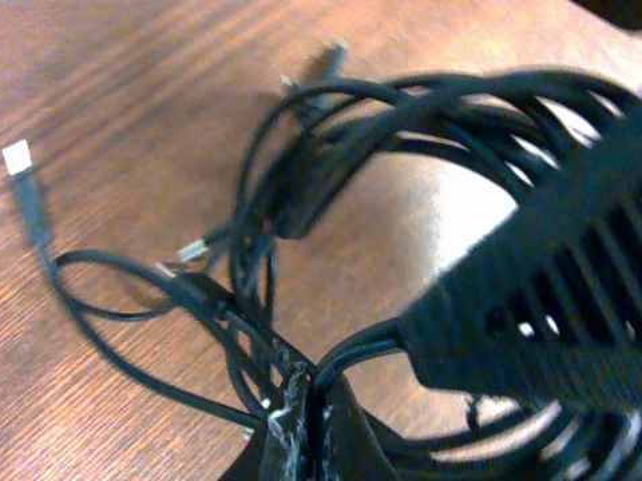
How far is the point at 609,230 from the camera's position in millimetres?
69

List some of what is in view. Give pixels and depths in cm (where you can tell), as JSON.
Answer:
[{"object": "white-tipped plug", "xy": [18, 162], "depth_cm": 18.6}, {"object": "cables", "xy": [294, 174]}]

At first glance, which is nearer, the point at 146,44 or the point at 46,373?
the point at 46,373

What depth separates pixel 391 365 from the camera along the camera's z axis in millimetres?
194

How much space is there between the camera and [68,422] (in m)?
0.173

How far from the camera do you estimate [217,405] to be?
0.179m

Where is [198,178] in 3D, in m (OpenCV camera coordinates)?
(-0.055, -0.028, 0.196)

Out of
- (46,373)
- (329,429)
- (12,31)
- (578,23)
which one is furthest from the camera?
(578,23)

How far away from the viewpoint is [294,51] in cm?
21.3

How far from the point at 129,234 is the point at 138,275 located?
0.019 m

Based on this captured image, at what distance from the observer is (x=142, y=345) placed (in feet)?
0.596

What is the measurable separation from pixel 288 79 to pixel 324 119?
3.1 cm

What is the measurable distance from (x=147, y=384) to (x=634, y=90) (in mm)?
291

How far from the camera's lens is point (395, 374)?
0.637ft

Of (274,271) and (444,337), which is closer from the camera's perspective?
(444,337)

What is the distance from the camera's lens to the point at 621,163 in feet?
0.224

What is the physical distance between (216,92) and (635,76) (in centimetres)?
22.9

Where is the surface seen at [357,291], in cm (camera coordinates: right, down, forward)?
(1.7, 2.3, 19.8)
